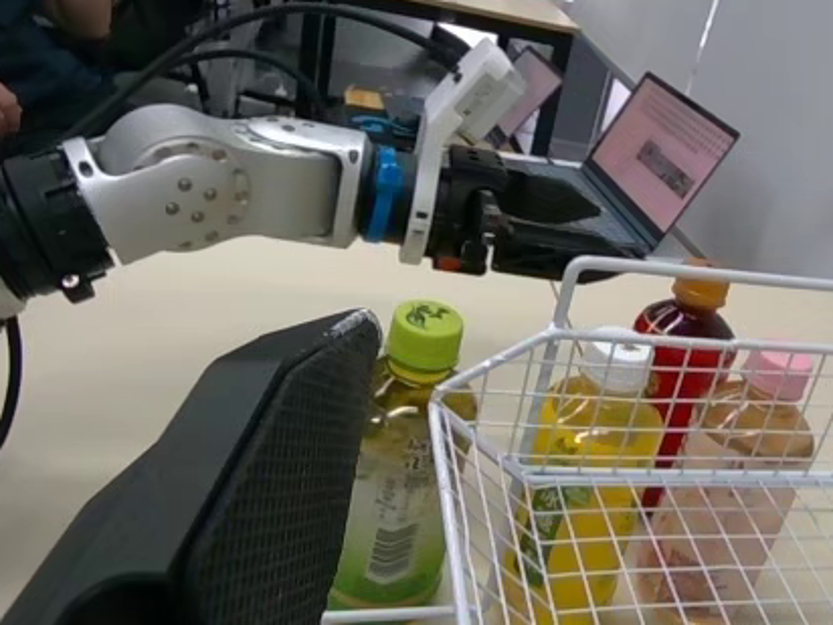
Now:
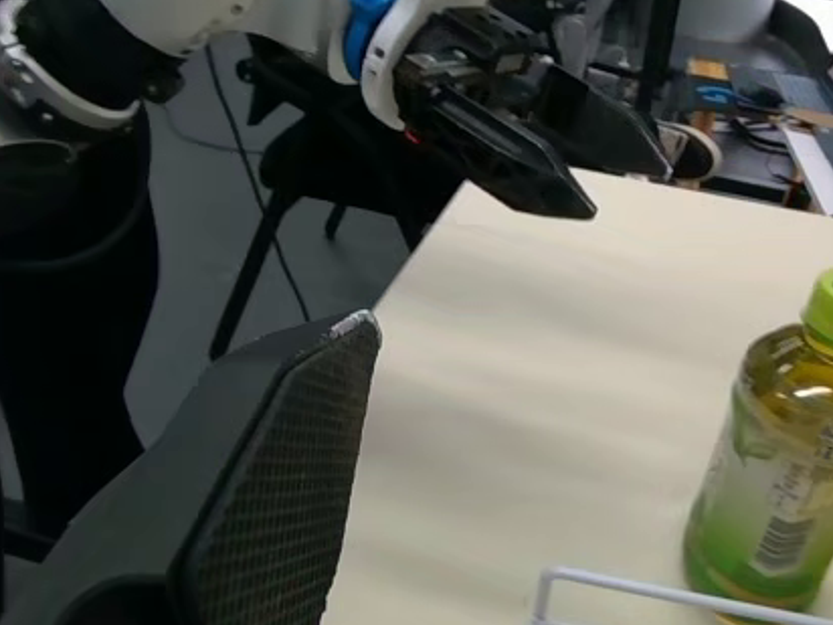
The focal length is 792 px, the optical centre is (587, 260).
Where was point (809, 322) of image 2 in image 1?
[390, 352]
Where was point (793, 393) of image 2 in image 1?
[384, 416]
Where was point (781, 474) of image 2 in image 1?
[379, 489]
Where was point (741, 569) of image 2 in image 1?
[359, 582]
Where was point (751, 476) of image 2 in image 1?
[357, 496]
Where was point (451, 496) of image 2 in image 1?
hidden
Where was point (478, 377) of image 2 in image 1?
[87, 445]
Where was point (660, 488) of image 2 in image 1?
hidden
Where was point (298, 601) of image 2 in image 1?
on the gripper
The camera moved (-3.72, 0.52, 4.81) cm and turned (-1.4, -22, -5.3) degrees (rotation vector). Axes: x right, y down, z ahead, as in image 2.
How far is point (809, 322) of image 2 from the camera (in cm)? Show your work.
Same point in image 1: (390, 352)
Lens distortion: small
With the camera's turn undone = (390, 352) rotated by (1.4, 22, 5.3) degrees = (692, 326)
Parallax in x = 692 - 809 = -117 px
Pixels from centre = 692 - 587 = 105 px
Depth = (focal length · move right - pixels from centre · move ahead) / parallax = (792 · (-3.72) - 105 · 4.81) / (-117) = (-2946.24 - 505.05) / (-117) = -3451.29 / (-117) = 29.5 cm
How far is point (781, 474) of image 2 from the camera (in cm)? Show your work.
Same point in image 1: (379, 489)
Lens distortion: small
With the camera's turn undone = (379, 489) rotated by (1.4, 22, 5.3) degrees = (670, 456)
Parallax in x = 670 - 781 = -111 px
Pixels from centre = 670 - 587 = 83 px
Depth = (focal length · move right - pixels from centre · move ahead) / parallax = (792 · (-3.72) - 83 · 4.81) / (-111) = (-2946.24 - 399.23) / (-111) = -3345.47 / (-111) = 30.1 cm
